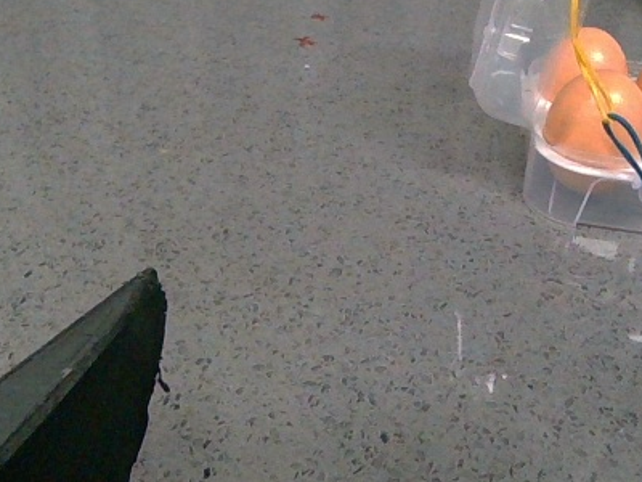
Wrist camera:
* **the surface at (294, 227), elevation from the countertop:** 0 mm
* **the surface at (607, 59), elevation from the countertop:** 58 mm
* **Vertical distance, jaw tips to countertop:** 98 mm
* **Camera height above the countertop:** 171 mm
